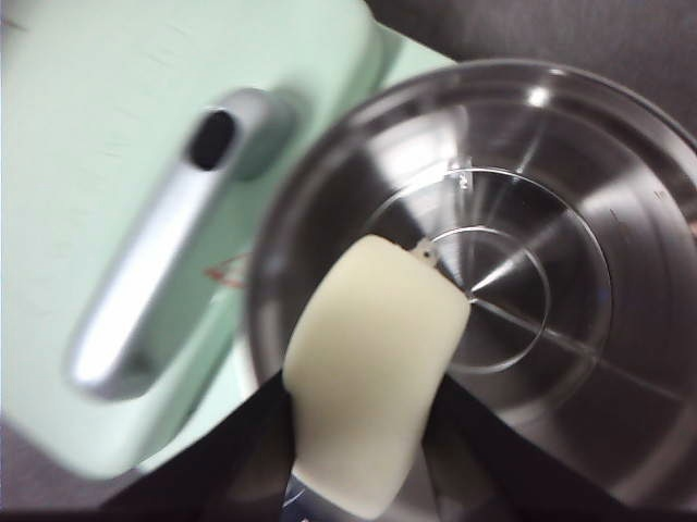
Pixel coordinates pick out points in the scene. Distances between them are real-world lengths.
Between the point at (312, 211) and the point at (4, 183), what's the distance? 16.6 centimetres.
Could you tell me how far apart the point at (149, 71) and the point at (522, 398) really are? 21.6 centimetres.
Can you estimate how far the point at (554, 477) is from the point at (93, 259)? 21.4 centimetres.
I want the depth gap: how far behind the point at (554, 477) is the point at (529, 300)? 14.2 centimetres.
